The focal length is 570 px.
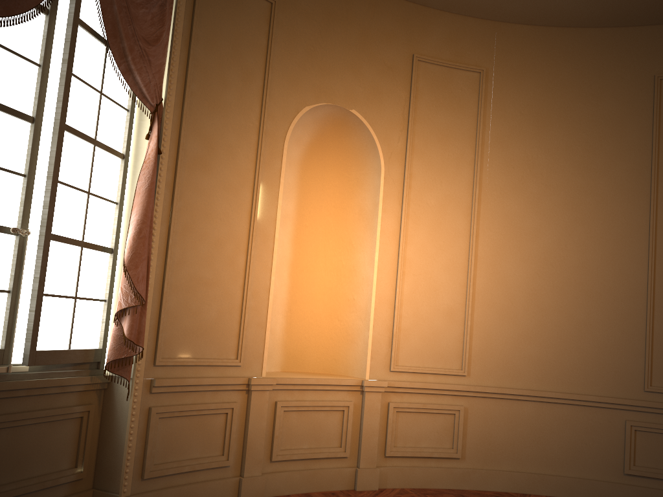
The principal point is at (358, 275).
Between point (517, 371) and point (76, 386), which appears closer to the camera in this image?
point (76, 386)

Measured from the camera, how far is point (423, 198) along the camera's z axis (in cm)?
509

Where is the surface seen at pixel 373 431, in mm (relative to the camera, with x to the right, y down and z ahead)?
(131, 1294, 4751)

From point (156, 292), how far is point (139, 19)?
1709mm

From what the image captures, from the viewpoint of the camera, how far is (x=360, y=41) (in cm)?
493

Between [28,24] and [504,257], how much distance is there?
3927 millimetres

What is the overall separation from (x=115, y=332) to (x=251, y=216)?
129cm

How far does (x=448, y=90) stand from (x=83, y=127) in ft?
10.4

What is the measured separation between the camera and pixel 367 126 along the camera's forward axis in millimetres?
4923

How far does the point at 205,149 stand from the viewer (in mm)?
3990

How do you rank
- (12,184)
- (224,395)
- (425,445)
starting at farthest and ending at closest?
(425,445) > (224,395) > (12,184)

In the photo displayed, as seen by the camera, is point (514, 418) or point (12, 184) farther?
point (514, 418)

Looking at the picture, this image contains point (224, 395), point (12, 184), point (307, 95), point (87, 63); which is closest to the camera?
point (12, 184)

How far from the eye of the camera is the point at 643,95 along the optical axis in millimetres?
5186

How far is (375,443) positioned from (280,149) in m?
2.51

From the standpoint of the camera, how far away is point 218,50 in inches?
160

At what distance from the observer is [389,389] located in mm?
4854

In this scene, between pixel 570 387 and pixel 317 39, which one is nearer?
pixel 317 39

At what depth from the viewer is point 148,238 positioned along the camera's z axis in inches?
139

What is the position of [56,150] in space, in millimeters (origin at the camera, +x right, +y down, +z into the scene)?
(-1645, -680, 3135)

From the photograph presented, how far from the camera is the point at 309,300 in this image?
508 cm

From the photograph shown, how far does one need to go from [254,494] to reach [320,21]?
12.3 feet

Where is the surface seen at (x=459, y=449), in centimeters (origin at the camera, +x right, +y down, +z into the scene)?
(88, 151, 497)
